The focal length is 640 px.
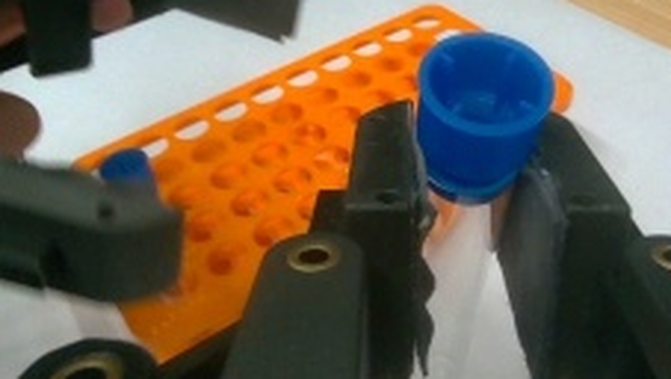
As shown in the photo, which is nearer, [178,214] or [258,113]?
[178,214]

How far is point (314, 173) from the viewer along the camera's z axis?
0.306 m

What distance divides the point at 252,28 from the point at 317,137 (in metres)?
0.141

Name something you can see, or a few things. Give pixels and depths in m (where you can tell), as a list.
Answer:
- blue cap [483,116]
- orange rack [273,161]: 0.323 m

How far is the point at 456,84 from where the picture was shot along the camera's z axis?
0.237 ft

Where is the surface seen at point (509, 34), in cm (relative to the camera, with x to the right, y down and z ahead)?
(12.7, -11.3, 45.1)

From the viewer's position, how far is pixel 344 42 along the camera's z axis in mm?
380

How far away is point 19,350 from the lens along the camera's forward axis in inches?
12.56

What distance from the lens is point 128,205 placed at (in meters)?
0.108

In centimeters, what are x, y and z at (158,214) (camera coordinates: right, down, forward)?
(-2.8, 0.4, 10.8)

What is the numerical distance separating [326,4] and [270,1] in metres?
0.338

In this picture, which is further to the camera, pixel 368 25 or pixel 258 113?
pixel 368 25

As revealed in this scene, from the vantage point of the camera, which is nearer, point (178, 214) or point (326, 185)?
point (178, 214)

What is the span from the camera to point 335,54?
14.77 inches

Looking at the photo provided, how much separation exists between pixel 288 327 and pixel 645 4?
53.1 centimetres

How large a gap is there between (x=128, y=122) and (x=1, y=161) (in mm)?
332

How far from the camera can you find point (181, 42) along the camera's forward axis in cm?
49.0

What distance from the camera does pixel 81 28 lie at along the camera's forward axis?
0.186 metres
